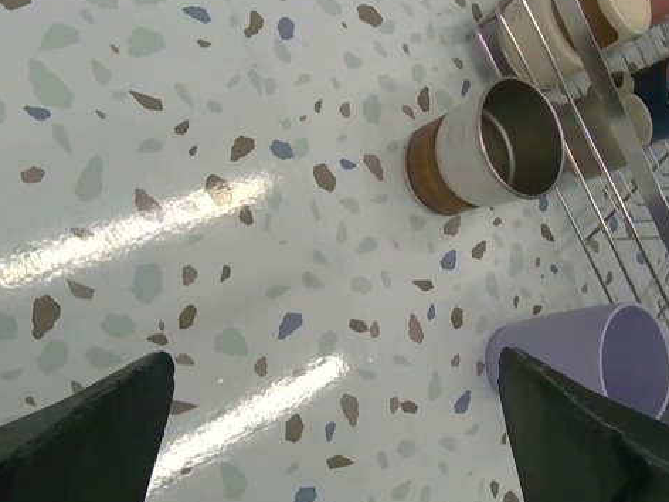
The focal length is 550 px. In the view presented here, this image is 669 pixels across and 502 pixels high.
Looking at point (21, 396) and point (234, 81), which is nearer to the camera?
point (21, 396)

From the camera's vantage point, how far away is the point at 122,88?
304mm

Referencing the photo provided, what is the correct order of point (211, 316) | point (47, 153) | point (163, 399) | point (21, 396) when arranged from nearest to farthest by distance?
point (163, 399) → point (21, 396) → point (47, 153) → point (211, 316)

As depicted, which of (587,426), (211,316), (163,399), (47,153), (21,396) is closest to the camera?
(587,426)

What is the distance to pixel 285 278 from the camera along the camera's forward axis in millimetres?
335

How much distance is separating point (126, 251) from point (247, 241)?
66mm

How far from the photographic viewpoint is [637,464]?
7.3cm

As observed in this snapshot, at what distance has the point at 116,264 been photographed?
290mm

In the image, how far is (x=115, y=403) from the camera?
0.114 m

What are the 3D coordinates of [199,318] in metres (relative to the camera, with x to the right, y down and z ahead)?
(-0.074, 0.037, 0.307)

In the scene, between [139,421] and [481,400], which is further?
[481,400]

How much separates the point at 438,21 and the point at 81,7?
0.255 metres

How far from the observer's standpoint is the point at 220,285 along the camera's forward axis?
31.5 cm

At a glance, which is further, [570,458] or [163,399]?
[163,399]

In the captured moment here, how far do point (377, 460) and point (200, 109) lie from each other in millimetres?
239

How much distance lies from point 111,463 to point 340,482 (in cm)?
24.8

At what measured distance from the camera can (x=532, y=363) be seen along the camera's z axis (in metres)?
0.123

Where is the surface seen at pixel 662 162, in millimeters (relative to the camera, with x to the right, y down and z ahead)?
(345, -93, 561)

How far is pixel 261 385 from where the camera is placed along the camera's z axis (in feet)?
1.044

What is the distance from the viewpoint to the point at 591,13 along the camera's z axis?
0.363 metres

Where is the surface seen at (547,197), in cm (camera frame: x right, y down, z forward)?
(18.3, -4.6, 46.5)

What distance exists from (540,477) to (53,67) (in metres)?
0.292

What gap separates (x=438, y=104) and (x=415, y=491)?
278 mm
